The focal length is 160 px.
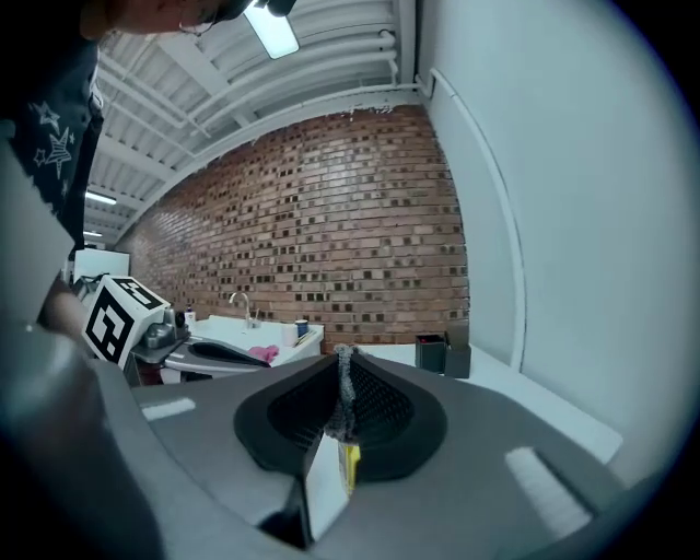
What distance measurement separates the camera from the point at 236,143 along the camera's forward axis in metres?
1.144

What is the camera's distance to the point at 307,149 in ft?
3.238

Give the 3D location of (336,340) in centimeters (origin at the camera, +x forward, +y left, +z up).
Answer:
(89.4, 7.5, -36.5)

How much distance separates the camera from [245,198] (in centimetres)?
106.9

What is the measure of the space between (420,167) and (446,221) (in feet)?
1.203

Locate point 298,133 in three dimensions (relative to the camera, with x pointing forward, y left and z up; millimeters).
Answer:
(1016, 399, 1102)

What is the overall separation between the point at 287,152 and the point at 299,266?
0.882 meters

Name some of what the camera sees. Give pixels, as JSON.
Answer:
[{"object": "yellow label", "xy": [348, 465]}, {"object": "thin grey fuzzy strip", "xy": [347, 397]}]

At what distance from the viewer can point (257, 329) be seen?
3.073 feet

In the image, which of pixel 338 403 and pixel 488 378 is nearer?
pixel 338 403

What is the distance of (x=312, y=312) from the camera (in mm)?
929

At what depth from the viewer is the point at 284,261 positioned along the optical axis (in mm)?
976

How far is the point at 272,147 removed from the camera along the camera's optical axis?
105.3 centimetres

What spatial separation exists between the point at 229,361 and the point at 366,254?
2.651 feet

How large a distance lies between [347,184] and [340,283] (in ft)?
1.961

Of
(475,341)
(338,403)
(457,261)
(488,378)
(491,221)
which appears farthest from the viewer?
(457,261)

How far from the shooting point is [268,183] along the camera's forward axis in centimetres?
103.4

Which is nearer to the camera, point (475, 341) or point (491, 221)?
point (491, 221)
